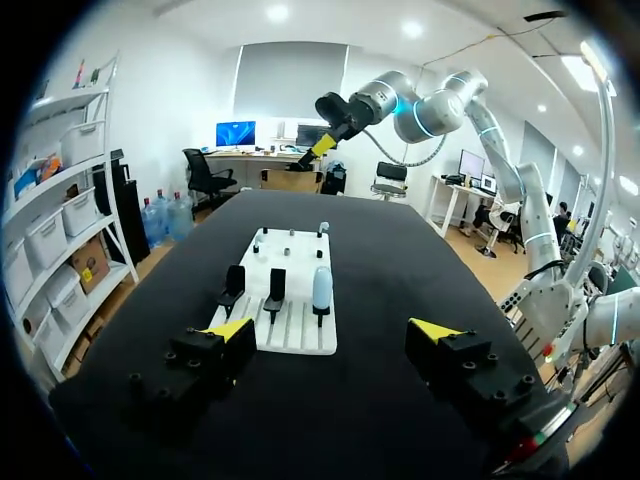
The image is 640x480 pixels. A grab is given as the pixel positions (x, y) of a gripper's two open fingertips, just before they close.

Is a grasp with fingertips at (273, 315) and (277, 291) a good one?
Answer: No

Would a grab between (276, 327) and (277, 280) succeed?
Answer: Yes

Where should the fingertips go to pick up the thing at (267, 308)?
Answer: [[260, 299], [291, 302]]

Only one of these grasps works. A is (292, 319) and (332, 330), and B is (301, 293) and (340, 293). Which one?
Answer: B

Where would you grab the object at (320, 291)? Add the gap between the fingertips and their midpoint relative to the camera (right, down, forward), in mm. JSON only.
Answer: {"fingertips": [[303, 295], [339, 298]], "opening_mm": 44, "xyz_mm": [-10, 65, 251]}

